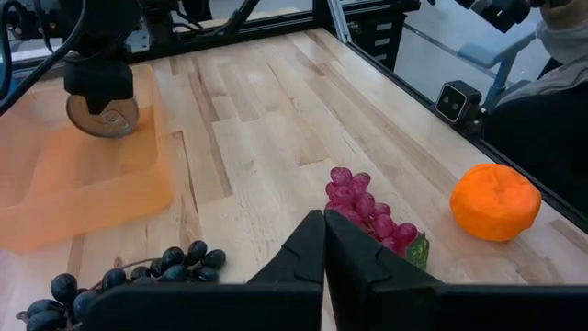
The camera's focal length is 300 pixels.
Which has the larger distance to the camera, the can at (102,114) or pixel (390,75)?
pixel (390,75)
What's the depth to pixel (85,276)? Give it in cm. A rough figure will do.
29 cm
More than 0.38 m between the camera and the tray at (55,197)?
no
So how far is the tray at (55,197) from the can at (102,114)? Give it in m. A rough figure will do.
0.18 m
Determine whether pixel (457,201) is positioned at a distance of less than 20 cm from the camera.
no
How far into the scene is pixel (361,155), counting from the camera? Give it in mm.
391 mm
